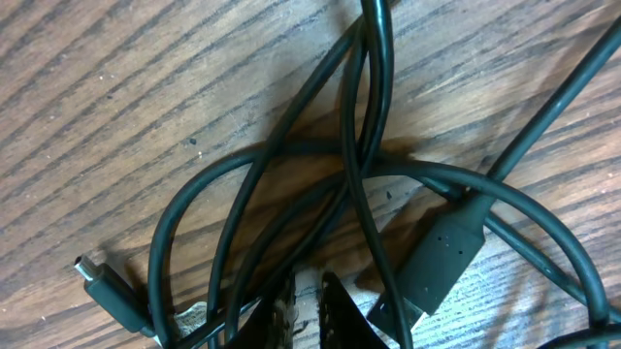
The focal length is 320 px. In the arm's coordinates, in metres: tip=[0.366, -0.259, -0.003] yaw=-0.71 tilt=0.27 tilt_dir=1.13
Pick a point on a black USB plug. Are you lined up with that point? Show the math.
Black USB plug: at (109, 290)
Where the gripper would land: (309, 282)
Gap right in the image ≈ -0.060 m
Gap up in the image ≈ -0.001 m
Image right, in the arm's axes = (cos(yaw), sin(yaw)) = (cos(-0.71), sin(-0.71)) = (0.758, -0.652)
Image up, in the arm's axes = (-sin(yaw), cos(yaw)) = (0.652, 0.758)
Move = gap right × image right + gap up × image up = -0.060 × (0.758, -0.652) + (-0.001) × (0.652, 0.758) = (-0.046, 0.038) m
Goal = tip + move = (0.366, -0.259) + (-0.046, 0.038) = (0.320, -0.221) m
Length of the move = √((-0.046)² + 0.038²) = 0.060 m
Lined up (within 0.02 m)? 0.060 ≥ 0.02, so no
